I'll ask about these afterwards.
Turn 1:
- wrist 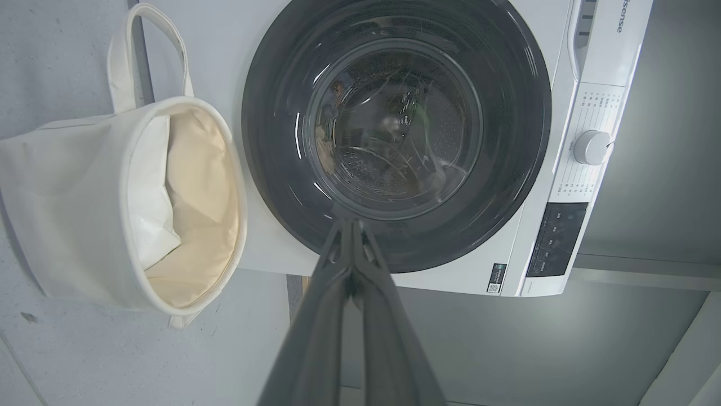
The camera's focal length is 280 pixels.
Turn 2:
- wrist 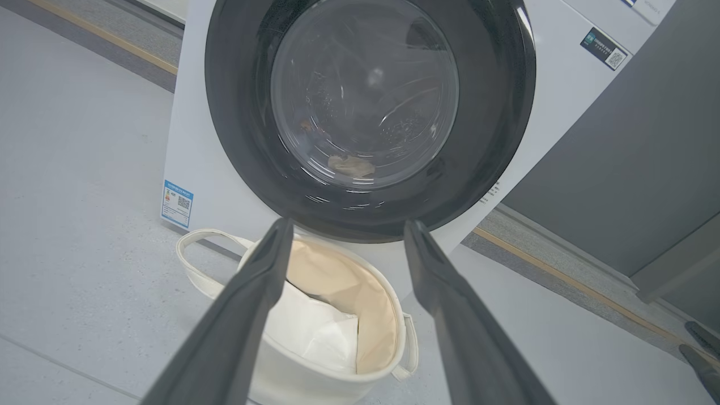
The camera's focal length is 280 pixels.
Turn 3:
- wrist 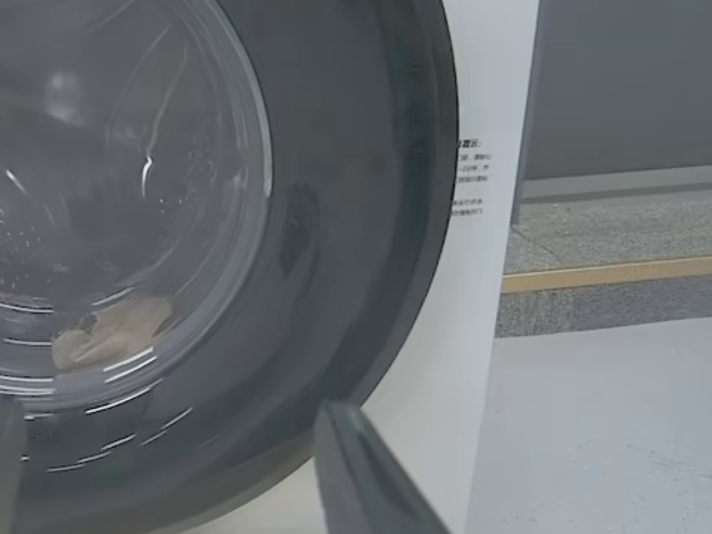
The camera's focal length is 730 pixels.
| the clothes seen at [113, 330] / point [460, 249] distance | 254 mm |
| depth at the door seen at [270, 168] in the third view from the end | 502 mm |
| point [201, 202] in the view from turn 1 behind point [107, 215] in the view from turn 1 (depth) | 254 mm |
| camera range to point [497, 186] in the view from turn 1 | 473 mm |
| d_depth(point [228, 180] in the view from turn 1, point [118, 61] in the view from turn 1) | 233 mm |
